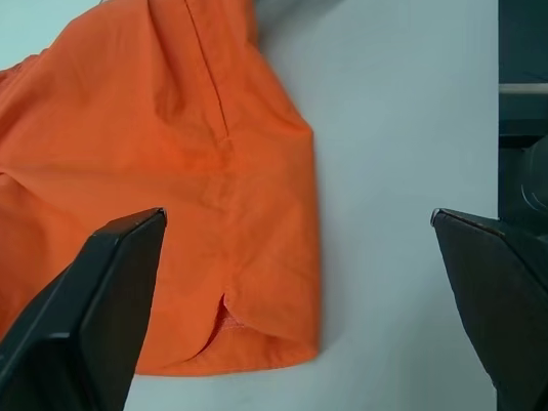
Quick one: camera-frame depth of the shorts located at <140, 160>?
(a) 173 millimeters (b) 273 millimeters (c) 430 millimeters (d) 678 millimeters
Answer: (b) 273 millimeters
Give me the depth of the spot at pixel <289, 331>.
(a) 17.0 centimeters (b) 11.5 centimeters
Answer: (a) 17.0 centimeters
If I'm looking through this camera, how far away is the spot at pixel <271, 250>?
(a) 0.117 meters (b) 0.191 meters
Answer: (b) 0.191 meters
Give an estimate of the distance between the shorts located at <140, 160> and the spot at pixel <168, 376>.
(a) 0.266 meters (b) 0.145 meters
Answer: (b) 0.145 meters
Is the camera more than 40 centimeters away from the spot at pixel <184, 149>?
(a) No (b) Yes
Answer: (a) No
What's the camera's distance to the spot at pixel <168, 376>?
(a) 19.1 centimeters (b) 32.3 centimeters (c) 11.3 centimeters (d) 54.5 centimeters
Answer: (a) 19.1 centimeters
